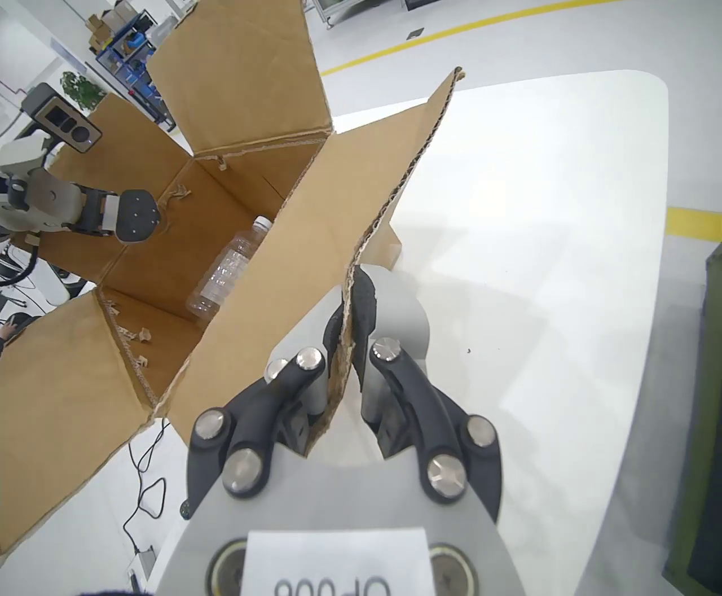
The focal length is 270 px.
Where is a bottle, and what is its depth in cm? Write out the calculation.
Pixel: (199, 307)
Edge pixels: (196, 314), (262, 217)
Apparent size = √((262 − 196)² + (314 − 217)²) = 117 px
Physical size ≈ 17.9 cm
Distance from the camera = focal length × physical size ÷ apparent size = 270 × 17.9 ÷ 117 = 41.3 cm
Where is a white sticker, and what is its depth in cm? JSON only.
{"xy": [369, 561], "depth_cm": 4.6}
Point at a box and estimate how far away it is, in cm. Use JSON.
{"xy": [79, 394], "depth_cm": 19.1}
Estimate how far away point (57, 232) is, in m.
0.295
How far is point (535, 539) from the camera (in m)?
0.166
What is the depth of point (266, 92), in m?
0.241
